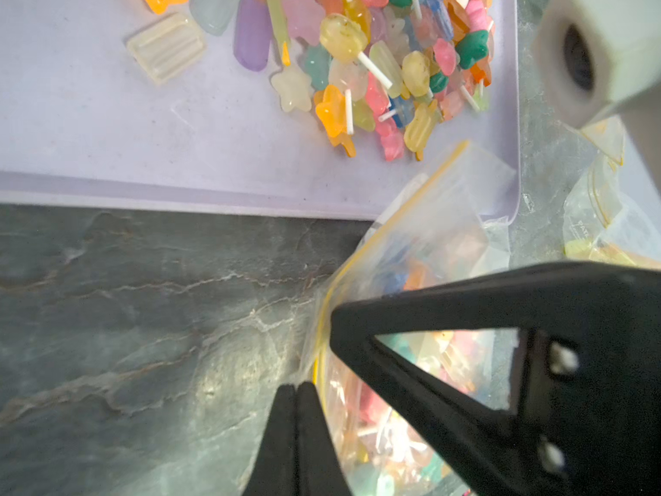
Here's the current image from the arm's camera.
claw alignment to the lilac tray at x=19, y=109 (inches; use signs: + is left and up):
+3, +3
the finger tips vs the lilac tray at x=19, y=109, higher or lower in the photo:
lower
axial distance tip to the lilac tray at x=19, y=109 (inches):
1
